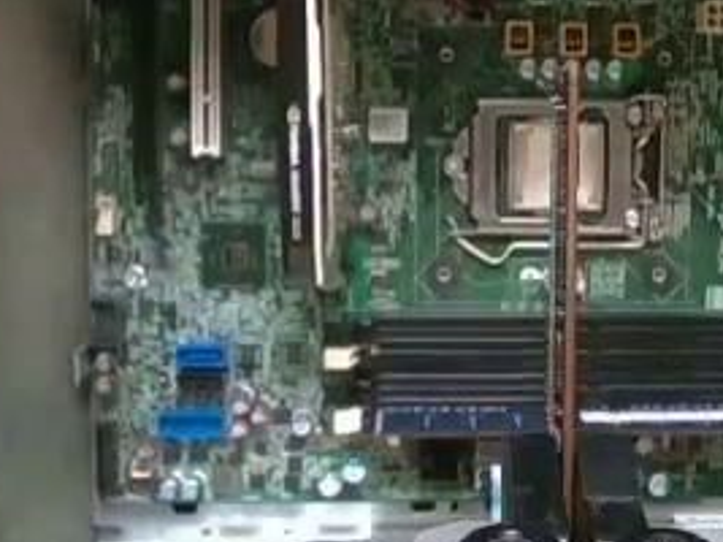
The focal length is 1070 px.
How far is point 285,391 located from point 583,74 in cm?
15.0

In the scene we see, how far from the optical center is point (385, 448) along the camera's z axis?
382 millimetres

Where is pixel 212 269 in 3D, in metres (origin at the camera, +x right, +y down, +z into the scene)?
(-0.050, -0.001, 0.375)

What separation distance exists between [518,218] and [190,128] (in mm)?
113

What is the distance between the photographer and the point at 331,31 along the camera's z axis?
29.8cm

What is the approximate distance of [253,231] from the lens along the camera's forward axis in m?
0.372

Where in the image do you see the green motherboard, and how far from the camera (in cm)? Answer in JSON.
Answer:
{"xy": [699, 107], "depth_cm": 35.8}

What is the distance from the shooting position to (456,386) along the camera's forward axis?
0.369 m

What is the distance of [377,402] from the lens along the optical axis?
0.365 m

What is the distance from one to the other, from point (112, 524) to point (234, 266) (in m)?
0.103

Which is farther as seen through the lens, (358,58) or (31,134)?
(358,58)

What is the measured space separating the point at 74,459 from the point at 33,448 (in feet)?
0.120

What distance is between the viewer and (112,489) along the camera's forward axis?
0.389 meters

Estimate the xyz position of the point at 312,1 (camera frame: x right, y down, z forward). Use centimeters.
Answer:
(-1.3, -7.4, 29.1)

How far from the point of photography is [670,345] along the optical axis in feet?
1.199

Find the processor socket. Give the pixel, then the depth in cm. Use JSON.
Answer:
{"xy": [521, 166], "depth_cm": 36.0}

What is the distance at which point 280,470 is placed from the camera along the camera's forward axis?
0.386 m

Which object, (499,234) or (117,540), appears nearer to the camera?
(499,234)

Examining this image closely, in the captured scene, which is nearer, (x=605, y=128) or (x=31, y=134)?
(x=31, y=134)
